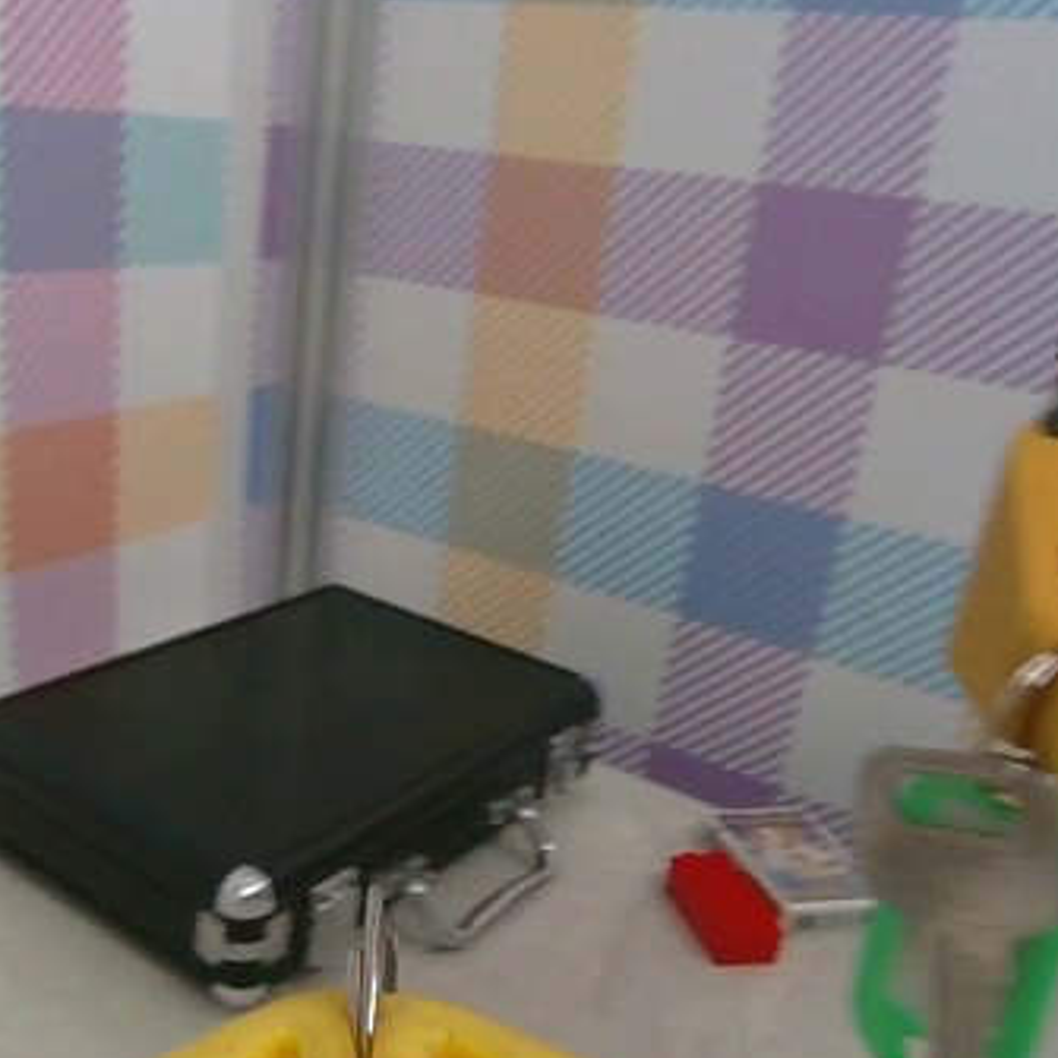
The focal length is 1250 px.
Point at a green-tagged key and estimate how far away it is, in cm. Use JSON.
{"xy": [980, 857], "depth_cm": 13.5}
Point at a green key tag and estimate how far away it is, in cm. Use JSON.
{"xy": [930, 800], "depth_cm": 13.9}
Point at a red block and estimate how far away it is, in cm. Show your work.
Pixel: (727, 911)
Opposite edges: (685, 853), (766, 961)
Size in the image = sqrt((766 - 685)**2 + (961 - 853)**2) = 135 px
Real size ~ 6.6 cm
Distance from the camera = focal length * real size / size in the image = 1250 * 6.6 / 135 = 61.1 cm
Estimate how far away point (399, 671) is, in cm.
69.0
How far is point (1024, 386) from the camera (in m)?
0.642
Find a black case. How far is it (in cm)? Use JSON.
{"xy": [216, 784], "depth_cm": 55.3}
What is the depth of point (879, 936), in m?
0.150
